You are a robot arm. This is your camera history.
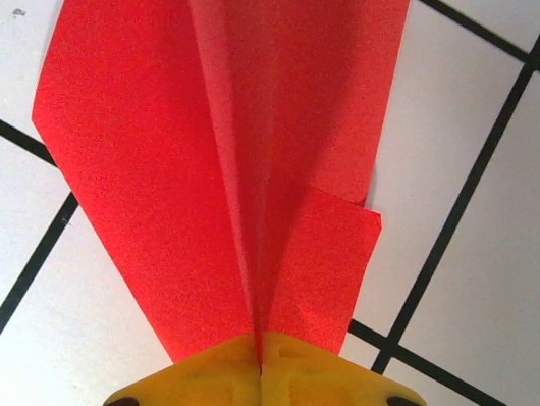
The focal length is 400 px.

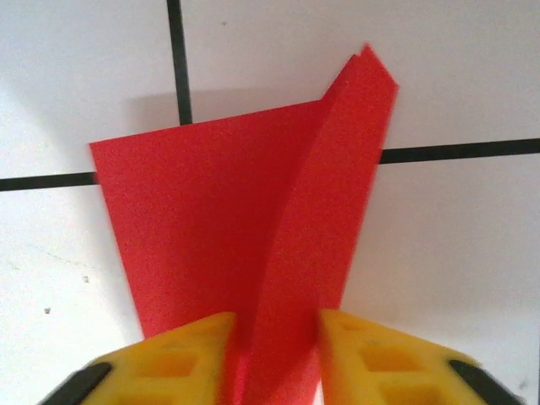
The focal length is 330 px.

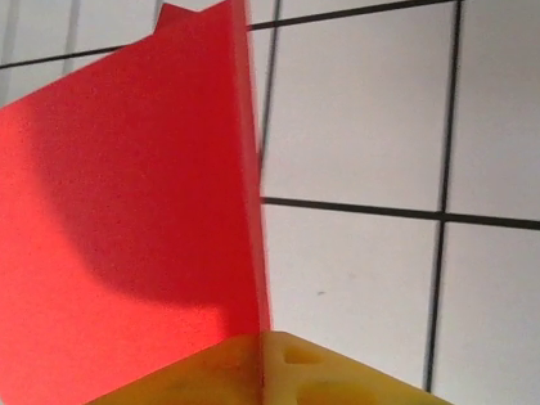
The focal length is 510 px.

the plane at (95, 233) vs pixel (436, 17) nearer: the plane at (95, 233)
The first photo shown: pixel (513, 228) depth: 12.6 centimeters
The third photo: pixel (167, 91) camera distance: 9.5 centimeters
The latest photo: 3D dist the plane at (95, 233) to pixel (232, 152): 3.4 centimeters
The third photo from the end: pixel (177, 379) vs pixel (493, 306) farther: pixel (493, 306)
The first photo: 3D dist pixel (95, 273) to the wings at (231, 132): 5.5 centimeters
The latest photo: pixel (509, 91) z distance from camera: 21.4 centimeters
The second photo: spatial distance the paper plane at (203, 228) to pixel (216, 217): 0.5 centimeters
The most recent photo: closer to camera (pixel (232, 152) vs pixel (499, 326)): pixel (232, 152)
